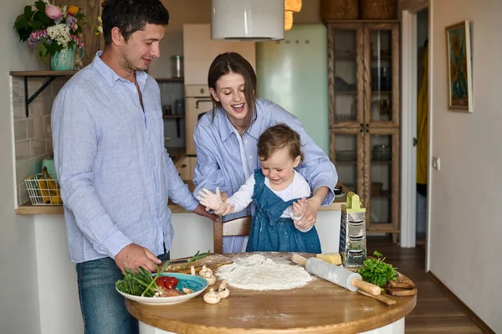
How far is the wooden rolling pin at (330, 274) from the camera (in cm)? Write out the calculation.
Edges: (292, 255), (380, 293)
Physical span ≈ 30.0 cm
Span in the image = √((380 − 292)² + (293 − 255)²) = 96 px
Focal length ≈ 650 px
Depth = focal length × physical span / span in the image = 650 × 30.0 / 96 = 203.1 cm
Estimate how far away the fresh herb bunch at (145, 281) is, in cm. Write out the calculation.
Edges: (116, 289), (168, 261)
Physical span ≈ 17.2 cm
Span in the image = √((168 − 116)² + (289 − 261)²) = 59 px
Depth = focal length × physical span / span in the image = 650 × 17.2 / 59 = 189.5 cm
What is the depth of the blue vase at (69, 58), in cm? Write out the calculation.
Edges: (50, 57), (83, 57)
Physical span ≈ 16.3 cm
Span in the image = 83 − 50 = 33 px
Depth = focal length × physical span / span in the image = 650 × 16.3 / 33 = 321.1 cm
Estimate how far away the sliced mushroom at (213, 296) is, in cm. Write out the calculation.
Edges: (203, 298), (221, 298)
Physical span ≈ 5.2 cm
Span in the image = 221 − 203 = 18 px
Depth = focal length × physical span / span in the image = 650 × 5.2 / 18 = 187.8 cm
